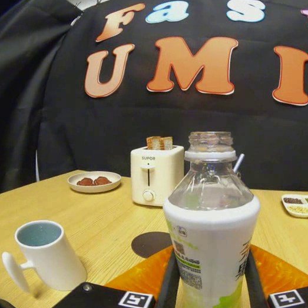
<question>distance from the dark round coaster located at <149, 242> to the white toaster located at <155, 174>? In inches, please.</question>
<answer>~7.7 inches</answer>
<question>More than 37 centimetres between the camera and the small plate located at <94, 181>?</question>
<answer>yes</answer>
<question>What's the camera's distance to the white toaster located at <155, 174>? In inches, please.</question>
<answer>~18.0 inches</answer>
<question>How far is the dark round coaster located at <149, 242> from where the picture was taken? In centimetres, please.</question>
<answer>~30.1 centimetres</answer>
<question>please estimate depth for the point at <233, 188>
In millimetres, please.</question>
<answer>~94 millimetres</answer>
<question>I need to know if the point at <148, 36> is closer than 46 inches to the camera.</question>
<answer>yes</answer>
